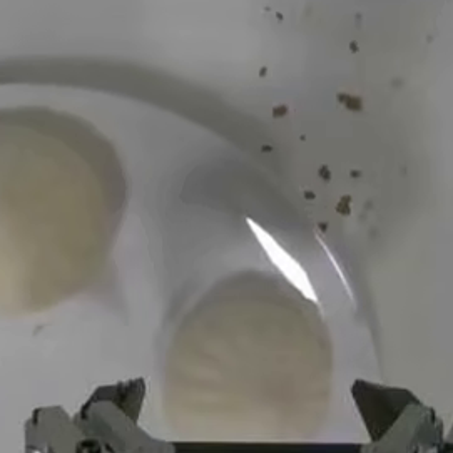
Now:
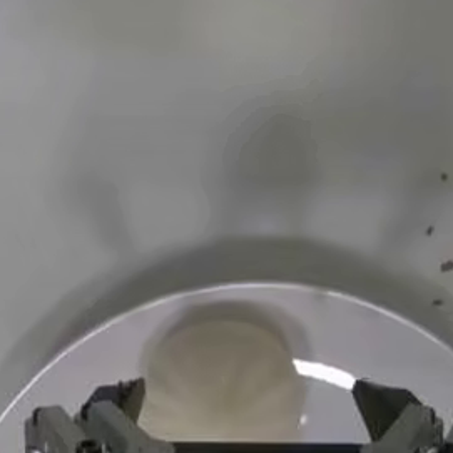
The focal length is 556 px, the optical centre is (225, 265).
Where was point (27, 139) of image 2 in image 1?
out of view
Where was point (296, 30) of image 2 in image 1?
out of view
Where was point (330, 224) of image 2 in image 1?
[160, 50]
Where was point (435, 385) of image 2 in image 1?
[259, 223]
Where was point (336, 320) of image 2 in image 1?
[157, 142]
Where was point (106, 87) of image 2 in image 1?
out of view
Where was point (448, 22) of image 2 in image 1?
out of view
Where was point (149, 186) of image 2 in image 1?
out of view
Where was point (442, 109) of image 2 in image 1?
out of view
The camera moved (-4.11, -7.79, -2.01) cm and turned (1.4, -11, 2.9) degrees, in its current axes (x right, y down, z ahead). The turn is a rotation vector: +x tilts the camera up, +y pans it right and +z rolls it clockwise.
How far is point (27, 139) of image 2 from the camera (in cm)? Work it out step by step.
In image 1: out of view, so can't triangulate
Depth ≈ 29.2 cm
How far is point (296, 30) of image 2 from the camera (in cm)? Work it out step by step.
In image 1: out of view, so can't triangulate
Depth ≈ 30.2 cm
